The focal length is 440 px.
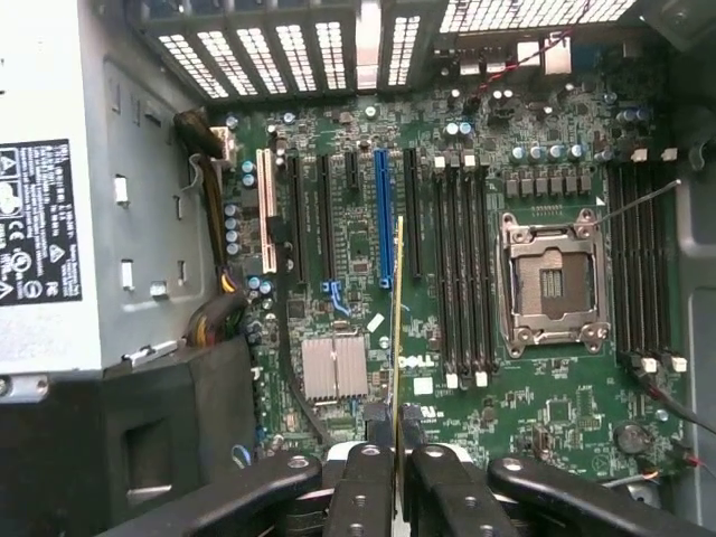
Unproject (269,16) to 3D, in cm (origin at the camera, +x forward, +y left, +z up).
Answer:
(21.2, 4.3, 12.5)

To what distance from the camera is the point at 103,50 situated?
0.625 ft

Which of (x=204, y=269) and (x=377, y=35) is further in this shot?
(x=204, y=269)

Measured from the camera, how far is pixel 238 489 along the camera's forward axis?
89 millimetres

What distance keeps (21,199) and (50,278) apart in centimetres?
3.3

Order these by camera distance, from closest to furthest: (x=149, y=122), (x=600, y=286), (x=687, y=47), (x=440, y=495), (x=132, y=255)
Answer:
1. (x=440, y=495)
2. (x=132, y=255)
3. (x=149, y=122)
4. (x=687, y=47)
5. (x=600, y=286)

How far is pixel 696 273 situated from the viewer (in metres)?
0.298

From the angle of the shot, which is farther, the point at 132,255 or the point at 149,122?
the point at 149,122

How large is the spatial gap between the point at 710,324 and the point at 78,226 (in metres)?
0.369

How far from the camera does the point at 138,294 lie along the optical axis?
0.685 ft

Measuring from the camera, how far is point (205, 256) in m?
0.299

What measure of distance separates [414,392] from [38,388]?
225 millimetres

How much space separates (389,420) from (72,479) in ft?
0.439

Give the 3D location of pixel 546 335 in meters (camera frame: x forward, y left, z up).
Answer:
(0.310, -0.134, -0.043)

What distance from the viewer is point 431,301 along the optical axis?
316 mm

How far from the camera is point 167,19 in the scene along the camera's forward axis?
0.690 feet

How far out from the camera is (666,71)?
0.310m

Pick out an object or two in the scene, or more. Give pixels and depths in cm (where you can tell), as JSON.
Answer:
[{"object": "power supply", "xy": [45, 225], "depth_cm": 17.4}, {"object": "socket", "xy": [556, 281], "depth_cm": 31.2}, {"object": "silver heatsink", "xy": [335, 367], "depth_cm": 31.1}, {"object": "ram", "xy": [397, 326]}]
